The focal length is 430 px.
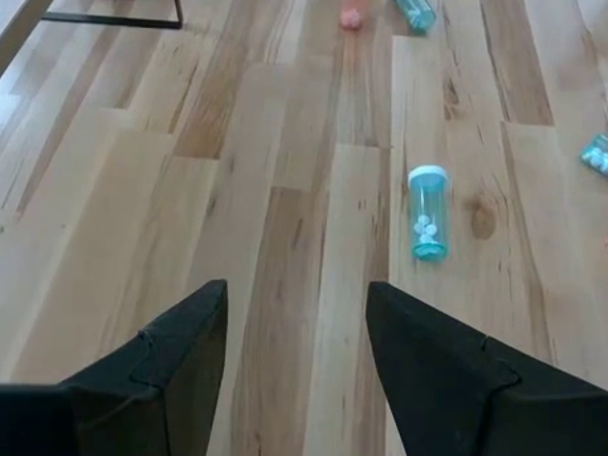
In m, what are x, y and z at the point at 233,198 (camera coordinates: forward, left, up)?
(0.313, 0.052, 0.022)

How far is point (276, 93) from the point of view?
1.221 feet

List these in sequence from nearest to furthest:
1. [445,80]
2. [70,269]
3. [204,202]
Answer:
1. [70,269]
2. [204,202]
3. [445,80]

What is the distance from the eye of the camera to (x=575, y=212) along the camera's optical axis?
1.054 feet

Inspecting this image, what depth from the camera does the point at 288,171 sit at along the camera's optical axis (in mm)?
329

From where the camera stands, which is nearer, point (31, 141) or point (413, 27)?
point (31, 141)

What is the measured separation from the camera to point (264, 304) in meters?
0.272

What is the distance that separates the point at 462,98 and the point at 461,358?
0.352 meters

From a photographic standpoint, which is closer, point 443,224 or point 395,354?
point 395,354

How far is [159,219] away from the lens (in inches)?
11.82

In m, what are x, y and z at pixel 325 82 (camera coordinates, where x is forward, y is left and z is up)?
(0.381, -0.018, 0.128)

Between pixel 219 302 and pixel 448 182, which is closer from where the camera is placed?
pixel 219 302

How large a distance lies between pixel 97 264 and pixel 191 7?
0.971 ft

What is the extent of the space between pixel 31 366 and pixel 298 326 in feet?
0.534

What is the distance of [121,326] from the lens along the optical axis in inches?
10.17

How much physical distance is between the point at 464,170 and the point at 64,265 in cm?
29.8

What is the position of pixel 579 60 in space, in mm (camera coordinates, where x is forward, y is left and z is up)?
(409, -249, 152)

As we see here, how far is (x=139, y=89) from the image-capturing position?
14.46 inches

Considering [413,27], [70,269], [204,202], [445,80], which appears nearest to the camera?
[70,269]

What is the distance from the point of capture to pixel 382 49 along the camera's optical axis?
406 millimetres

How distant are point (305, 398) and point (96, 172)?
0.226m

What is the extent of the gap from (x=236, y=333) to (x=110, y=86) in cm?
25.5

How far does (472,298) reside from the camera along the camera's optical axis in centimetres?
28.3
